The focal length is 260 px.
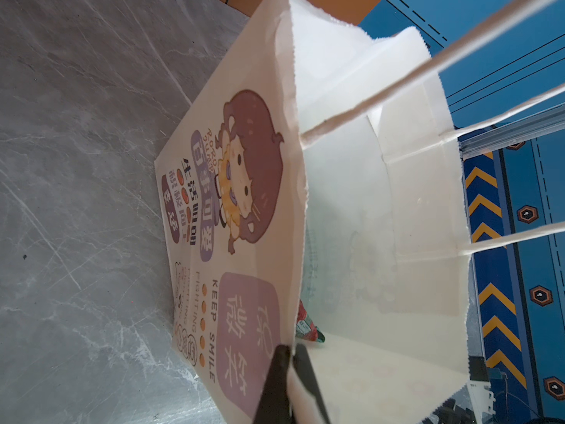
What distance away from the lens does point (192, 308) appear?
21.3 centimetres

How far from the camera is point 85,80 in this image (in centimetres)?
30.6

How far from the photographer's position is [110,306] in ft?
0.938

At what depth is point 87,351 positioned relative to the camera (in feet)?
0.890

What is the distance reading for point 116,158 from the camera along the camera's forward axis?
310 millimetres

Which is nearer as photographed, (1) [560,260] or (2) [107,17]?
(2) [107,17]

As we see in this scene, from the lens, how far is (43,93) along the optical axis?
0.286m

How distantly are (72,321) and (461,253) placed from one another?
0.356 metres

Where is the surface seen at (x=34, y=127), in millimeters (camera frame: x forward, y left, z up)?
(277, 255, 81)

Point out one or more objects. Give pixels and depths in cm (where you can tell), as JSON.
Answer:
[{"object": "cord handles", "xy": [451, 52]}, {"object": "bagged packet", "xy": [309, 330]}, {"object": "paper bag", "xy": [243, 193], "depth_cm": 12.1}]

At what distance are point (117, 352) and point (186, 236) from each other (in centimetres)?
15.9

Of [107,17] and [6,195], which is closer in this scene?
[6,195]

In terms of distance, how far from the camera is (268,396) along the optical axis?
2.78 inches

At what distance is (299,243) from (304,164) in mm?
25

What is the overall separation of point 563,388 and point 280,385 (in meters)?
0.906

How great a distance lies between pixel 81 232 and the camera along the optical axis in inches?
11.16

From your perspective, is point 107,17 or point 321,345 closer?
point 321,345

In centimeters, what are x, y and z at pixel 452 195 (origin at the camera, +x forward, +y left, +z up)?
(17.8, -12.1, 1.1)
